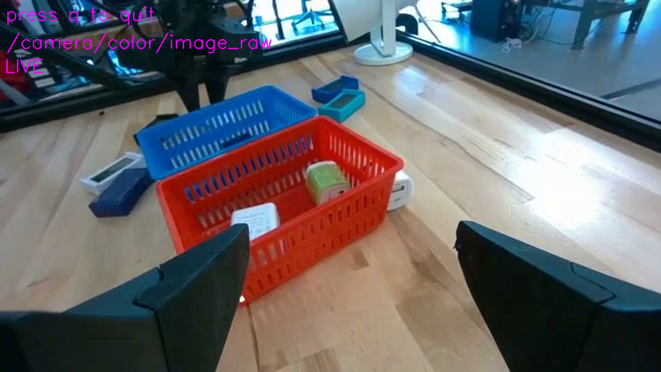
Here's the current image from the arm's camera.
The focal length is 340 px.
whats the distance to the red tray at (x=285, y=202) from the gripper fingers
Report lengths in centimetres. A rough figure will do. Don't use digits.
Twenty-one centimetres
